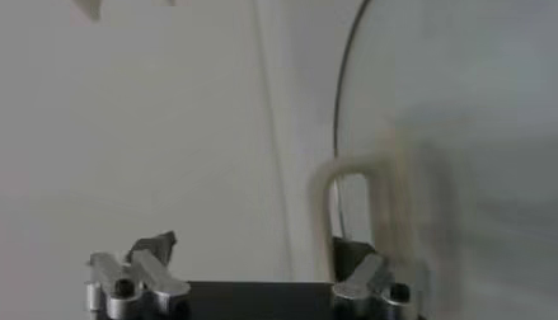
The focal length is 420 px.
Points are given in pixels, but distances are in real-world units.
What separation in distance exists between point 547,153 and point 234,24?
49.0 cm

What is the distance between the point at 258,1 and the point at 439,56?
1.240 feet

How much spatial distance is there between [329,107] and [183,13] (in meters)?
0.314

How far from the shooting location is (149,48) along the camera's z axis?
55.7 cm

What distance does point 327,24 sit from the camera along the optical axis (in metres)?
0.338

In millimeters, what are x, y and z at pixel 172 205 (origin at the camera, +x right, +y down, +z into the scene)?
(-148, 62, 565)

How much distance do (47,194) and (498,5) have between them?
0.541 m

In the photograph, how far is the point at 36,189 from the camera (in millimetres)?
523

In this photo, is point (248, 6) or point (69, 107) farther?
point (248, 6)

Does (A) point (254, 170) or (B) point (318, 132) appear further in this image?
(A) point (254, 170)

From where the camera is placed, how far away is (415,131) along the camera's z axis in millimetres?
254

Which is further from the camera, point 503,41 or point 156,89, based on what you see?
point 156,89

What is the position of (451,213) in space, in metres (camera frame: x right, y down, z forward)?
(0.093, 0.029, 0.240)

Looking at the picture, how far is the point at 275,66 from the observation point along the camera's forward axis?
1.698 feet

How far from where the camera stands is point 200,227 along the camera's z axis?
57.4cm

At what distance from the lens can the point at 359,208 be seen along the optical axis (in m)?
0.340

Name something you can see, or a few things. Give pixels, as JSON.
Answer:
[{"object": "handle", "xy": [373, 203]}, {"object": "glass", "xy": [500, 132]}]

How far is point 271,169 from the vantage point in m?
0.597
